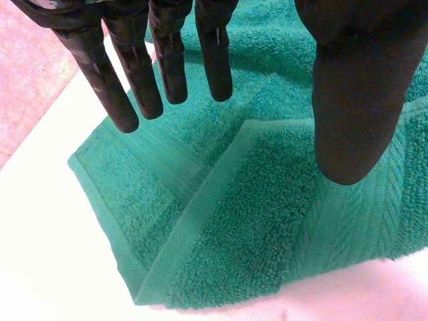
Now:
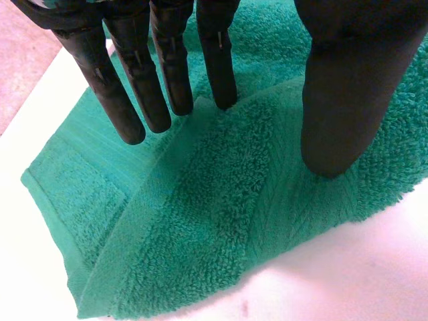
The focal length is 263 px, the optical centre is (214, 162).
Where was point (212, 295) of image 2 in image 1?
[253, 299]
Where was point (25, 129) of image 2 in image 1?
[67, 111]
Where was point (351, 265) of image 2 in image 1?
[386, 296]
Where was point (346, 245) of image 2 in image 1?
[383, 277]
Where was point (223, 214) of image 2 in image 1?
[271, 229]
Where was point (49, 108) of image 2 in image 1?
[91, 94]
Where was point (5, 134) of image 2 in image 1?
[47, 113]
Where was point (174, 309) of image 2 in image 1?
[220, 305]
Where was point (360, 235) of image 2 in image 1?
[397, 271]
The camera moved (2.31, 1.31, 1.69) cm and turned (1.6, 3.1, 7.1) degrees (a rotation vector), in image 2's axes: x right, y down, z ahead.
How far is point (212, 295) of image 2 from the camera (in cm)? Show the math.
Match in image 1: (253, 299)
Lens distortion: small
Corrected for the turn = (253, 299) rotated by (-1.6, -3.1, -7.1) degrees = (256, 302)
Parallax in x = 256 - 212 = 44 px
Pixels from centre = 256 - 214 = 42 px
Depth = (focal length × move right - pixels from centre × move ahead) / parallax = (263 × 2.31 - 42 × 1.69) / 44 = (607.53 - 70.98) / 44 = 536.55 / 44 = 12.2 cm
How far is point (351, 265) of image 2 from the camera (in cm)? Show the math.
Match in image 1: (386, 296)
Lens distortion: small
Corrected for the turn = (386, 296) rotated by (-1.6, -3.1, -7.1) degrees = (384, 279)
Parallax in x = 384 - 351 = 33 px
Pixels from centre = 384 - 214 = 170 px
Depth = (focal length × move right - pixels from centre × move ahead) / parallax = (263 × 2.31 - 170 × 1.69) / 33 = (607.53 - 287.3) / 33 = 320.23 / 33 = 9.7 cm
